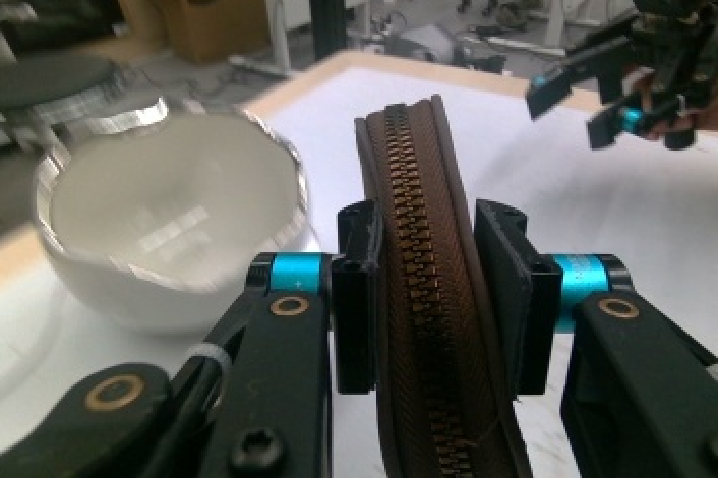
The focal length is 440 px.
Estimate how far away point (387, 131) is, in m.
0.13
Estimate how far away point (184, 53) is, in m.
2.31
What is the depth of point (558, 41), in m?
2.74
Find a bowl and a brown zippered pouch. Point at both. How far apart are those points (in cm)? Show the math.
Bowl: at (171, 190), depth ≈ 27.4 cm
Brown zippered pouch: at (450, 432), depth ≈ 8.5 cm
Offset across the image ≈ 16.0 cm
Depth offset = 27.4 - 8.5 = 18.9 cm
Total distance = sqrt(offset across the image^2 + depth offset^2) = sqrt(16.0^2 + 18.9^2) = 24.8 cm
